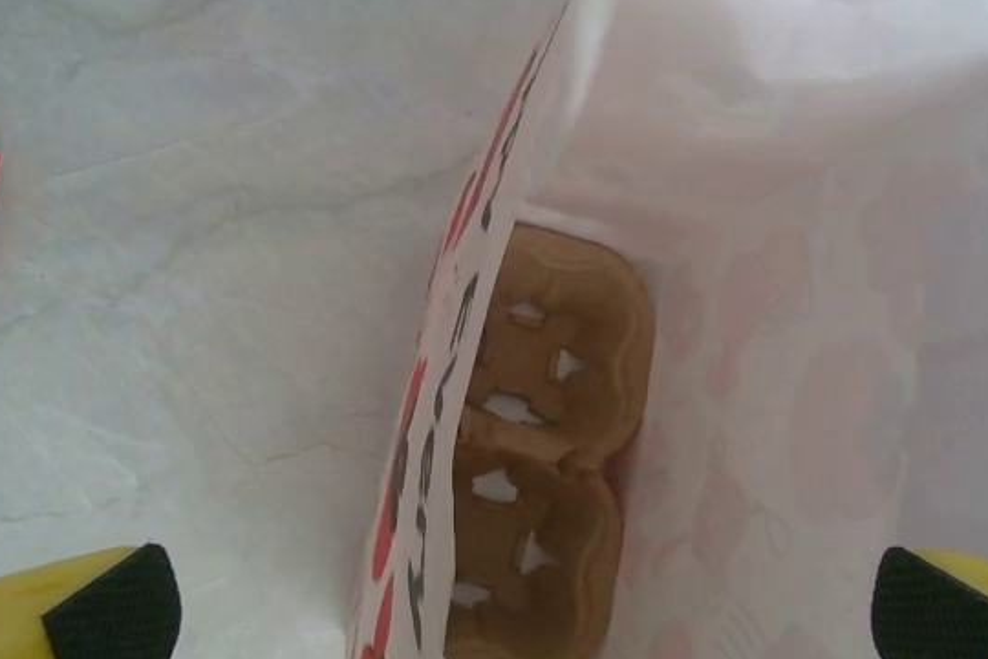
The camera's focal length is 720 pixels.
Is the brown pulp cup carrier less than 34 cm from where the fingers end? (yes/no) Yes
